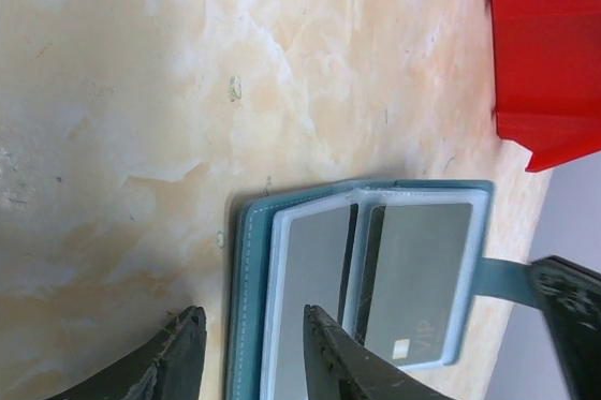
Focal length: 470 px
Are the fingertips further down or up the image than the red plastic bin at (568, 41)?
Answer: Down.
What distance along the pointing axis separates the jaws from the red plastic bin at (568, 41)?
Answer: Approx. 196 millimeters.
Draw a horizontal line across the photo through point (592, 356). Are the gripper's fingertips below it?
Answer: No.
